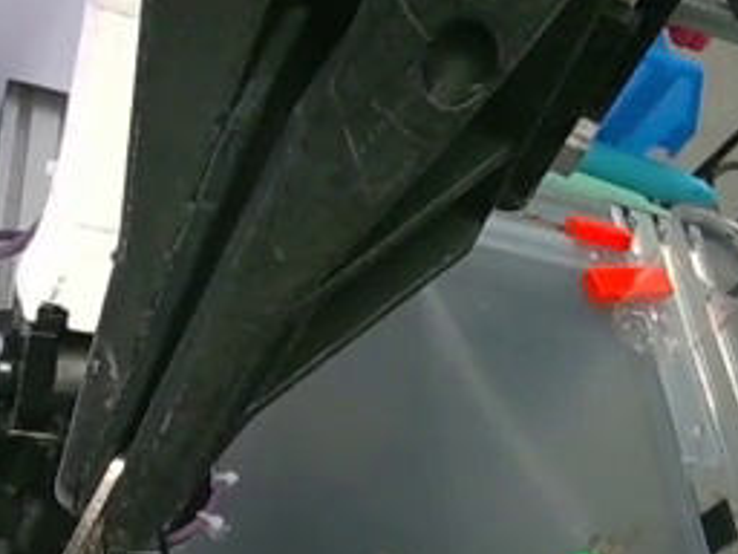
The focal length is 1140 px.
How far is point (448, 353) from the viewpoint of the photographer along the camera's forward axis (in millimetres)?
808

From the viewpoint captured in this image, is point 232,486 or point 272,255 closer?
point 272,255

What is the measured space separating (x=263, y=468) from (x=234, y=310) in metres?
0.550

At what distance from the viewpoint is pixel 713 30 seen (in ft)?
4.304

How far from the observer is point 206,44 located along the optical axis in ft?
0.437

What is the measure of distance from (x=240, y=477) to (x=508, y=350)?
9.97 inches

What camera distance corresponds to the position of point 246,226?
5.46 inches

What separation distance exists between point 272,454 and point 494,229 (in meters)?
0.313

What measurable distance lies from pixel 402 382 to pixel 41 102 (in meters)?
0.319

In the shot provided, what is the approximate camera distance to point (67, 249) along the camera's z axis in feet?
1.567

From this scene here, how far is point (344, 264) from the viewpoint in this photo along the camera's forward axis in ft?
0.488

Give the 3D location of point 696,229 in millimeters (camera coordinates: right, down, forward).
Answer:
(278, -37, 1039)

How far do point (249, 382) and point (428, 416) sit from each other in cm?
61.6

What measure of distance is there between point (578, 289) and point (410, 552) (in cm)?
30.9

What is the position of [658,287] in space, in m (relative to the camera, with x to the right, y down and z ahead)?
(0.223, 0.011, 0.932)

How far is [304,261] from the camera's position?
5.42 inches

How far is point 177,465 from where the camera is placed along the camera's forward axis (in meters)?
0.148

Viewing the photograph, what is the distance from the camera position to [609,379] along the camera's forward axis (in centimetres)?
86.1

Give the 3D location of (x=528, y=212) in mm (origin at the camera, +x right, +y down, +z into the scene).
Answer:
(126, -49, 955)
